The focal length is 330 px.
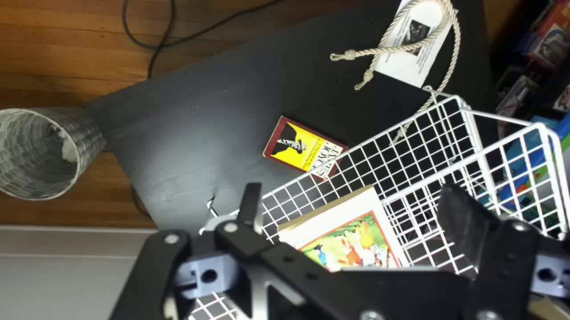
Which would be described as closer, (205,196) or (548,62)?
(205,196)

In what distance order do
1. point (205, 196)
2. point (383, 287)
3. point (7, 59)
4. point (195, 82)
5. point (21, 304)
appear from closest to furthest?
point (383, 287), point (195, 82), point (205, 196), point (21, 304), point (7, 59)

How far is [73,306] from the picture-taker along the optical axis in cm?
97.3

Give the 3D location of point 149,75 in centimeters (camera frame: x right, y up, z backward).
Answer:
(-49.0, 30.6, -115.9)

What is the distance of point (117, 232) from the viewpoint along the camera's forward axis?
52.77 inches

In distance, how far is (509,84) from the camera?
1070mm

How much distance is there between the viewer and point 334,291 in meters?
0.077

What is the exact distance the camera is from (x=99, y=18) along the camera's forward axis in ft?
3.544

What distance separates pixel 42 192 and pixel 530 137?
1.458 metres

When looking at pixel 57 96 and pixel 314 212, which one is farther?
pixel 57 96

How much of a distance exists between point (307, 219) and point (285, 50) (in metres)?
0.434

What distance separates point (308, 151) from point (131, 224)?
0.962 metres

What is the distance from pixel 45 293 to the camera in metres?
1.016

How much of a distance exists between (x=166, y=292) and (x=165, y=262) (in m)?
0.013

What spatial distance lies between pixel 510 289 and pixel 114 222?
1.516 meters

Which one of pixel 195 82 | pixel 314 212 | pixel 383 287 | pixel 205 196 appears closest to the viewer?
pixel 383 287

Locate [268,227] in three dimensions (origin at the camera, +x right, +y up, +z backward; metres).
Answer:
(-0.050, -0.173, -0.846)

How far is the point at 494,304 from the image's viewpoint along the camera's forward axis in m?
0.072

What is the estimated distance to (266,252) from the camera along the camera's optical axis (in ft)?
0.310

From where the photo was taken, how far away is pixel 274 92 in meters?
0.736

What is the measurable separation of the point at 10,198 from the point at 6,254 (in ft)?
0.782

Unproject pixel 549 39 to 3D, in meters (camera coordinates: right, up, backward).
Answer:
(0.805, 0.376, -1.005)

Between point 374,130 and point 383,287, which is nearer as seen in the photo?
point 383,287
